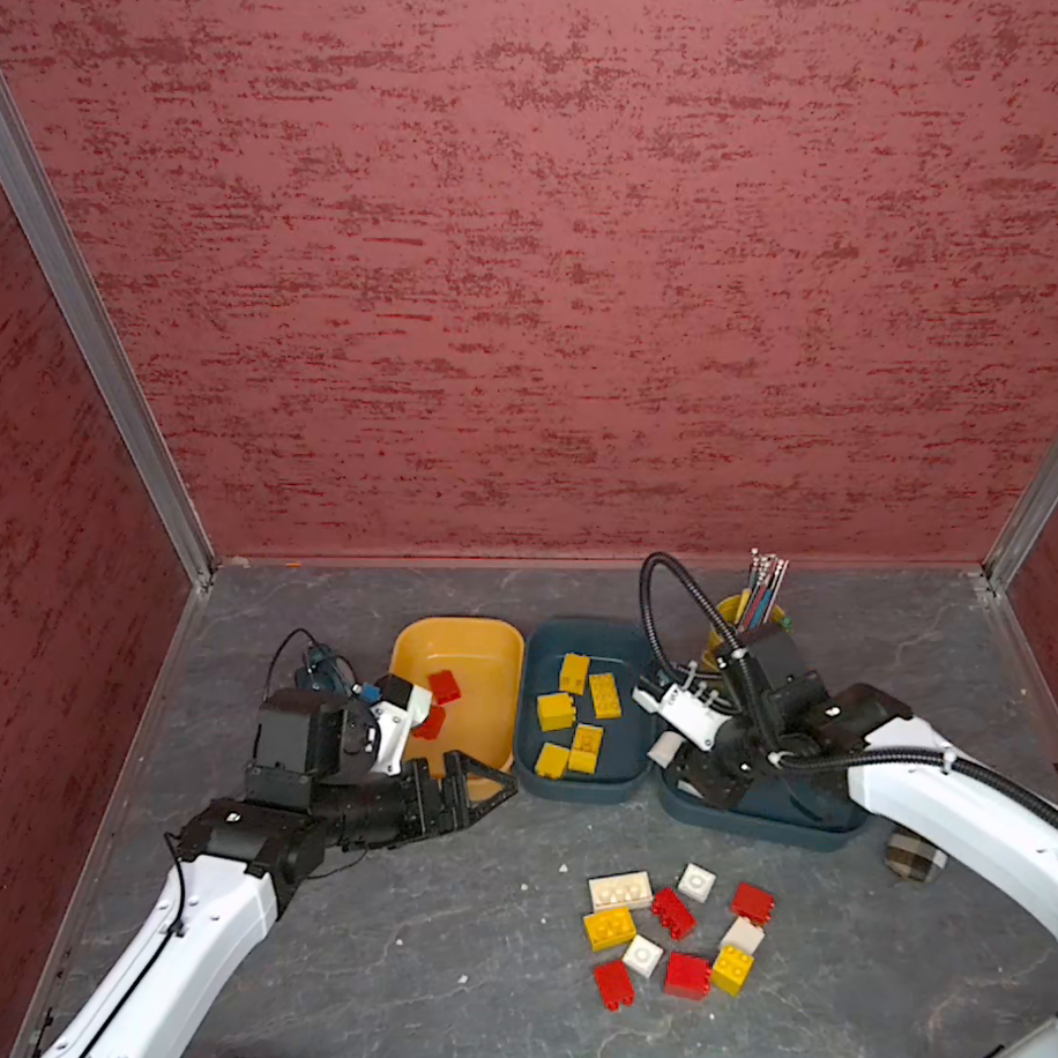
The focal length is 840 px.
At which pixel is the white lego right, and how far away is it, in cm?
(744, 933), 88.2 cm
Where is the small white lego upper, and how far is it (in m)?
(694, 880), 0.925 m
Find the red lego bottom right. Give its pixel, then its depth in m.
(688, 980), 0.849 m
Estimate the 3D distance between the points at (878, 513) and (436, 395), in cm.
64.9
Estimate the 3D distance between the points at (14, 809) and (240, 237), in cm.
65.0
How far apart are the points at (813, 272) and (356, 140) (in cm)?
50.3
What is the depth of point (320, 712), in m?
0.638
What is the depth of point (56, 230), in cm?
88.4
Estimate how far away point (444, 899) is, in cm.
91.6
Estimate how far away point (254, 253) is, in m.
0.922
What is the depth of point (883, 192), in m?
0.869
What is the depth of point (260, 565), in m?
1.258
